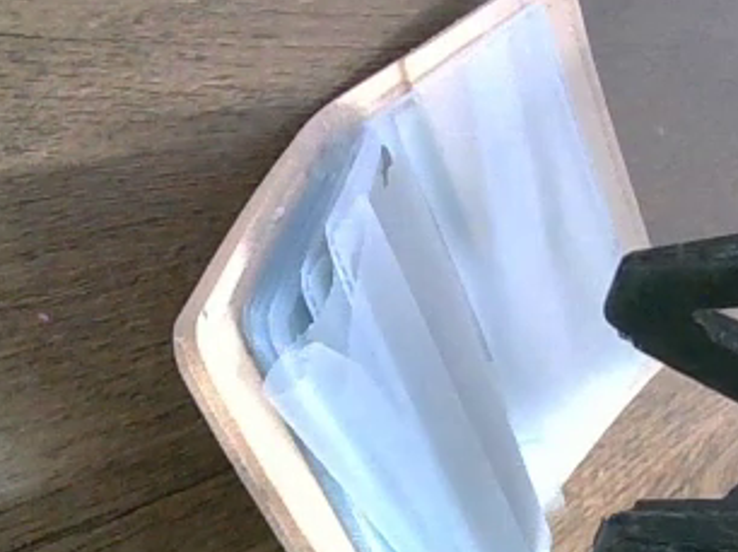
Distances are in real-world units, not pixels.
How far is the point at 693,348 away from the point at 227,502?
0.276 ft

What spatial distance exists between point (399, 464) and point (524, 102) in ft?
0.370

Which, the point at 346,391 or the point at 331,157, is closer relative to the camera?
the point at 346,391

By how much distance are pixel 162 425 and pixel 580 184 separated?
0.123 meters

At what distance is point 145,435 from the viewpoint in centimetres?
13.9

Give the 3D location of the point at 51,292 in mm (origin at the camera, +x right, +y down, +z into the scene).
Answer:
(-43, 2, 130)

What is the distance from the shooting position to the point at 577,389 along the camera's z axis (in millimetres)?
221

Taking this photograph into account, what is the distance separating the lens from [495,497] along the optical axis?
0.148 meters

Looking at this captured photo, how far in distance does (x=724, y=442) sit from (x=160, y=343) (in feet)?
0.744

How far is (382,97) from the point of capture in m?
0.178

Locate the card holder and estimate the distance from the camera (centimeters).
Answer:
(471, 184), 19.3 centimeters

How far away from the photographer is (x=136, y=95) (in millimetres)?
143

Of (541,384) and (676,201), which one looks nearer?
(541,384)

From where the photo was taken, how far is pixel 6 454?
12.3cm

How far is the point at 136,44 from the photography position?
0.144 meters

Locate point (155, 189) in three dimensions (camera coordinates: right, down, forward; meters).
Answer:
(-0.032, -0.013, 0.144)

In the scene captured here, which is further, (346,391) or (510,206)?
(510,206)

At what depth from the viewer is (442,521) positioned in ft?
0.420
